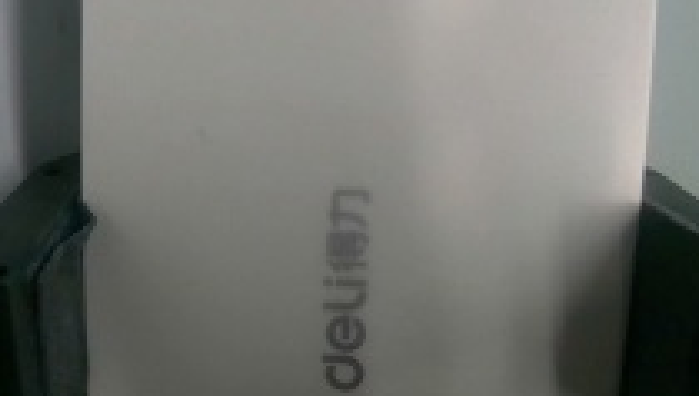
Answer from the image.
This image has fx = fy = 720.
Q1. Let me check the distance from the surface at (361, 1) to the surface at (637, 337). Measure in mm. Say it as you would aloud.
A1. fifty-two millimetres

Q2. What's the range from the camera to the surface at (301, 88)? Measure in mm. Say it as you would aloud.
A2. eighty-three millimetres

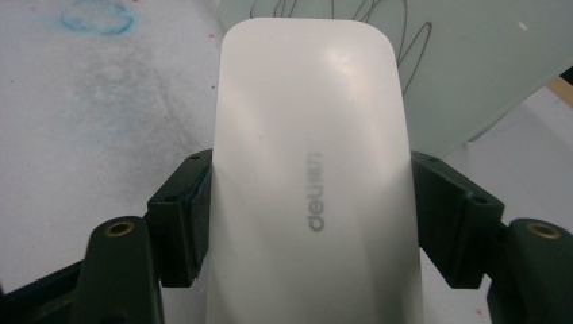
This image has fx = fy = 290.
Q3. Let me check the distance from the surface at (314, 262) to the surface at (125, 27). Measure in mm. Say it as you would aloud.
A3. two hundred thirty-five millimetres

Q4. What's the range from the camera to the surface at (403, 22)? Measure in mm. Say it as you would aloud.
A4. one hundred thirty-eight millimetres

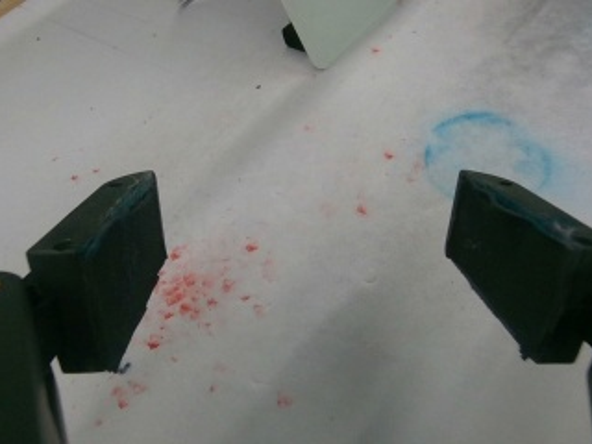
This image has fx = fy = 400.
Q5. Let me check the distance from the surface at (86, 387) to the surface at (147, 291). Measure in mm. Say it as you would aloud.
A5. seventy millimetres

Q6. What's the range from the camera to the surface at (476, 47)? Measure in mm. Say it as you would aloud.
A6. one hundred ninety-three millimetres

